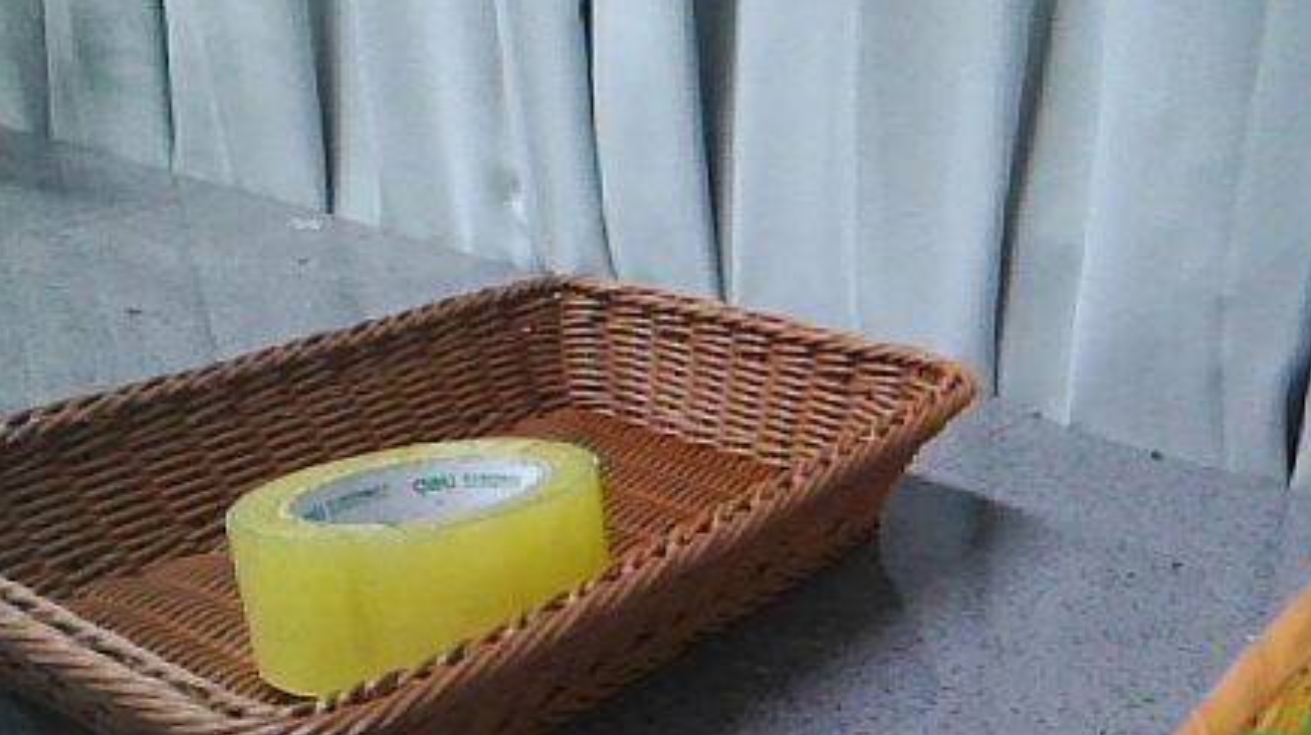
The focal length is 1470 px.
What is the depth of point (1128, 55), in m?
0.630
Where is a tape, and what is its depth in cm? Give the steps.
Location: (378, 558)
Edge pixels: (243, 598), (600, 509)
Size in the image = sqrt((600 - 243)^2 + (598 - 509)^2) = 368 px
Real size: about 10.5 cm
Depth = focal length * real size / size in the image = 1470 * 10.5 / 368 = 41.9 cm
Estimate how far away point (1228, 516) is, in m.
0.641
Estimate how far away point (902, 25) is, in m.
0.708
